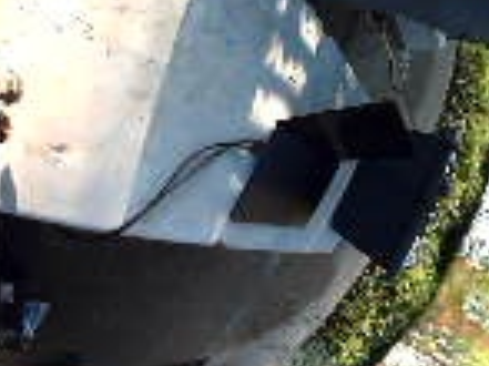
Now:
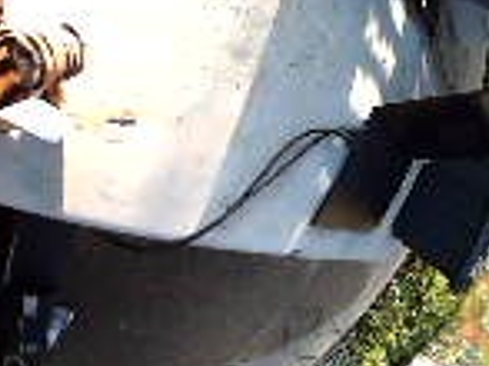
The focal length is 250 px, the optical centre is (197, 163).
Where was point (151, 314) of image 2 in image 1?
[120, 307]
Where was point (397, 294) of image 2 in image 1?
[370, 285]
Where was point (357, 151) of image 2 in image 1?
[266, 158]
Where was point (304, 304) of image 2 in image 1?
[272, 297]
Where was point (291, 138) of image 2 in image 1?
[194, 152]
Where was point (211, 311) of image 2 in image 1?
[177, 303]
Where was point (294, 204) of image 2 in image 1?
[210, 204]
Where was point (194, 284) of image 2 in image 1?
[158, 278]
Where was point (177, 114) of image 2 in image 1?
[98, 142]
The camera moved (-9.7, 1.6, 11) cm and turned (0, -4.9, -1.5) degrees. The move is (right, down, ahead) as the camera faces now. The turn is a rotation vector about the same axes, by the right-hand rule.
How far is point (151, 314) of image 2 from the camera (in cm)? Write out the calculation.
Same point in image 1: (120, 307)
Lens distortion: too large to triangulate
Estimated depth ≈ 108.5 cm
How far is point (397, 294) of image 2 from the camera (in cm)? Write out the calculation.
Same point in image 1: (370, 285)
Lens distortion: too large to triangulate
Estimated depth ≈ 272.5 cm
